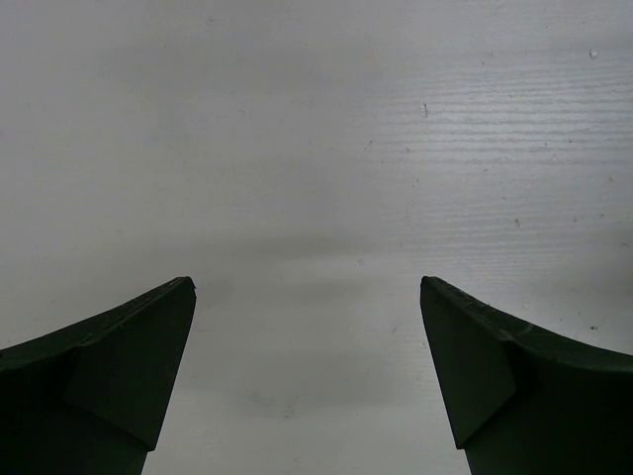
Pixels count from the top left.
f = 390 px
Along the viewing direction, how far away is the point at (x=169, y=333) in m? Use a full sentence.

The distance between the camera and the point at (x=169, y=333) comes out to 0.128 m.

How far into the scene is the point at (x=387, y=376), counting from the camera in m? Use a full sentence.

Along the camera's viewing axis, the point at (x=387, y=376) is 0.233 m out.

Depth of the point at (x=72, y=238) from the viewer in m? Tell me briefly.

The point at (x=72, y=238) is at a depth of 0.249 m.

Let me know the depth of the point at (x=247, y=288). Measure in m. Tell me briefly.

The depth of the point at (x=247, y=288) is 0.238 m.

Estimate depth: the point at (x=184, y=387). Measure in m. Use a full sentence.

In this image, the depth of the point at (x=184, y=387) is roughly 0.251 m.

